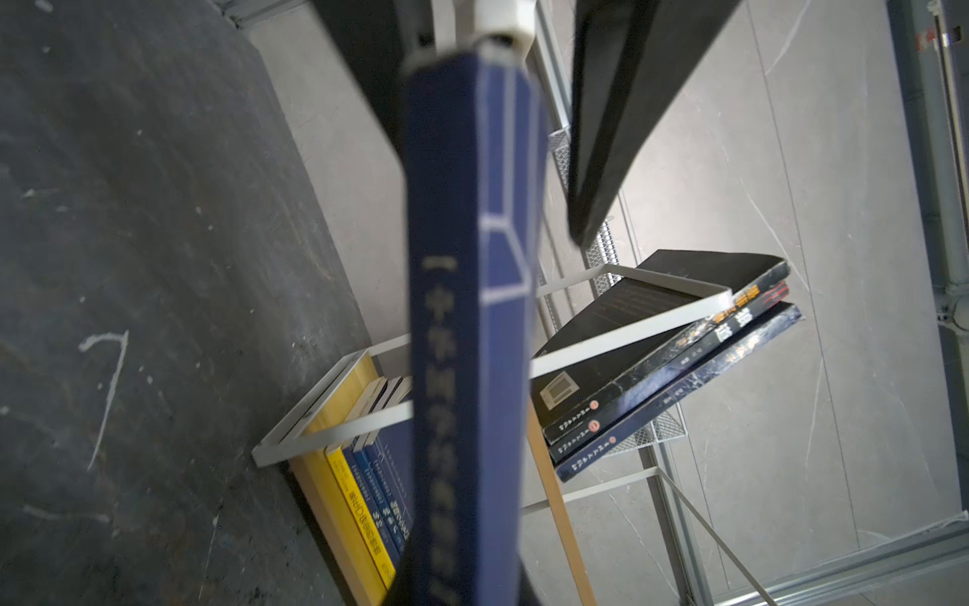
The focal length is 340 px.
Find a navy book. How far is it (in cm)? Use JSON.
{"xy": [778, 318], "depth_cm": 24.7}
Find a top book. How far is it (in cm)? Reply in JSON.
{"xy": [567, 390], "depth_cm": 27.7}
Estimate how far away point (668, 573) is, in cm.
66.0
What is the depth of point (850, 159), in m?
0.55
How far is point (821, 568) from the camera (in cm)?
65.9
